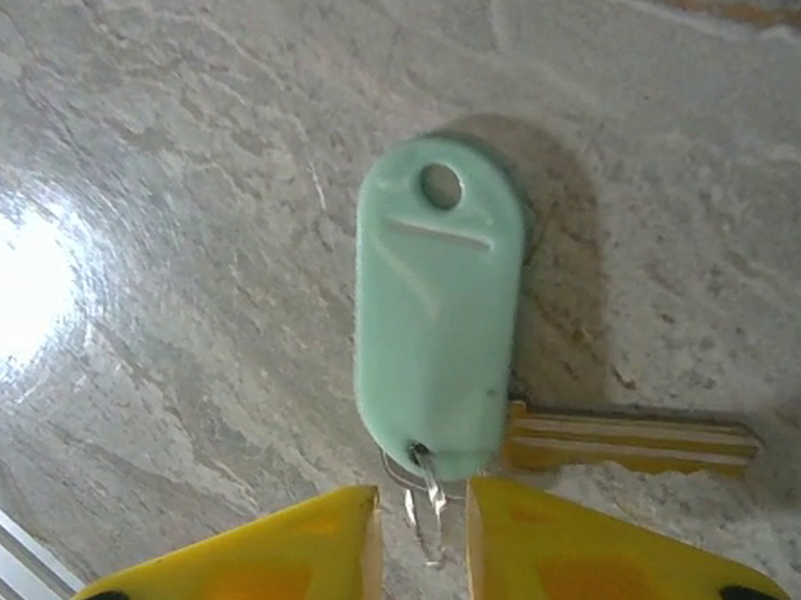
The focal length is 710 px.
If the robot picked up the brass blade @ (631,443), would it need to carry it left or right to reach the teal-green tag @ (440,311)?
left
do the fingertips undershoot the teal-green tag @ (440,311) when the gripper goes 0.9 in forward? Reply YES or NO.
NO.
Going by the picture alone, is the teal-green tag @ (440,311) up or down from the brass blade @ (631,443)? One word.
up
